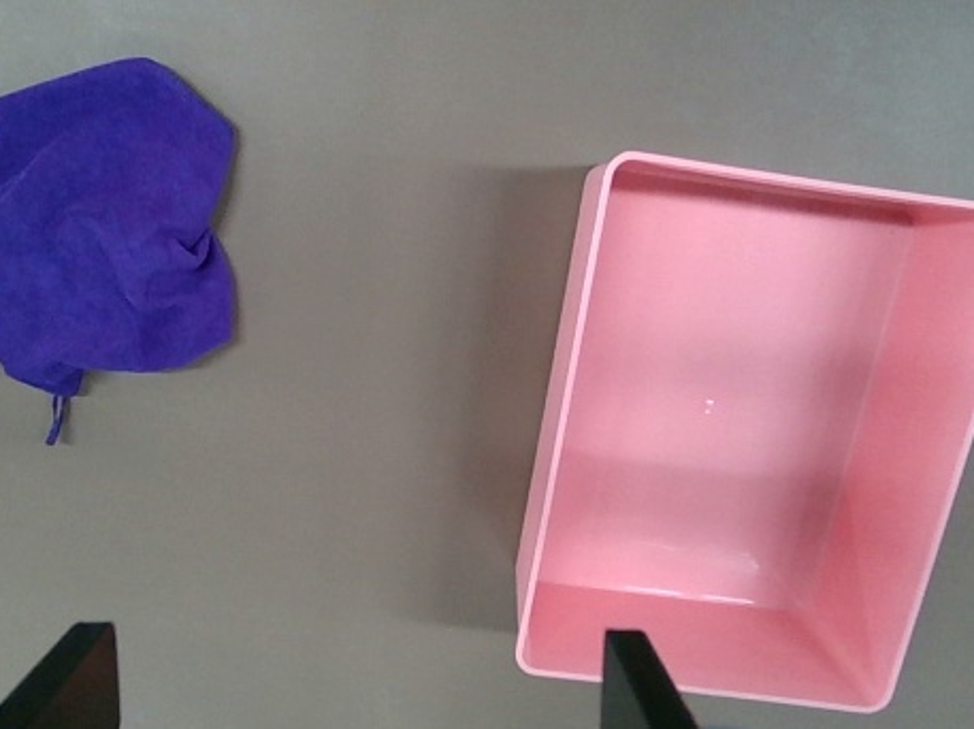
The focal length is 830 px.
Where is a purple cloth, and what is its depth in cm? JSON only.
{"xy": [99, 267], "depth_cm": 52.0}
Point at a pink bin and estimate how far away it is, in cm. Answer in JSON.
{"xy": [781, 342], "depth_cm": 55.8}
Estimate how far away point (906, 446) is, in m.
0.523
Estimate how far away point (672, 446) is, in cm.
57.7
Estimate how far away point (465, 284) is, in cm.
55.2
